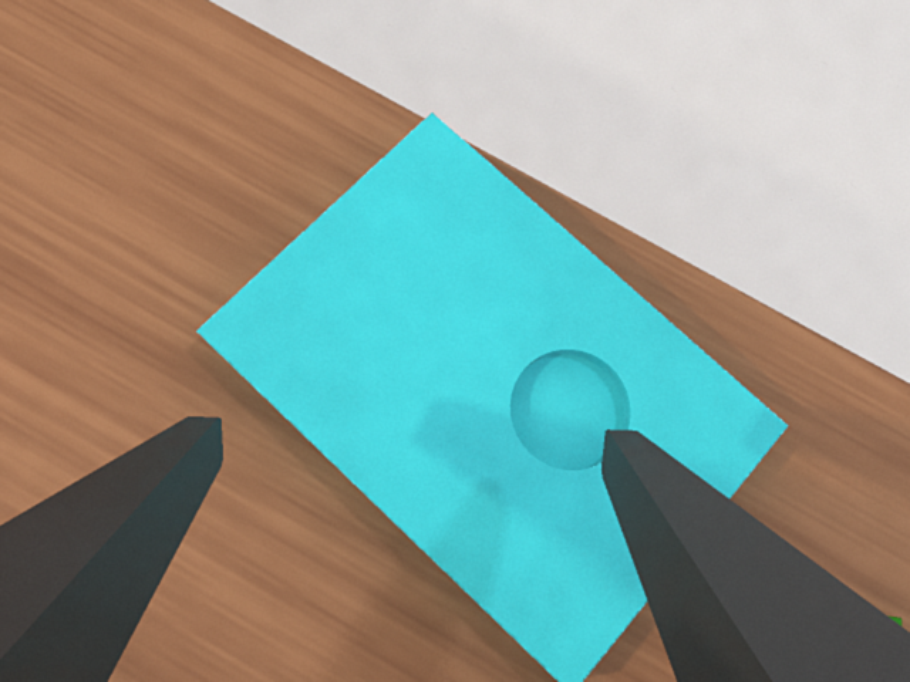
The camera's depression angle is 76°.
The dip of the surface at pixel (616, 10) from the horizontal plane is 0°.
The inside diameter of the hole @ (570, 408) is 0.033 m.
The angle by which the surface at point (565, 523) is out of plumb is 90°.
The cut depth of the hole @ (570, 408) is 0.006 m.
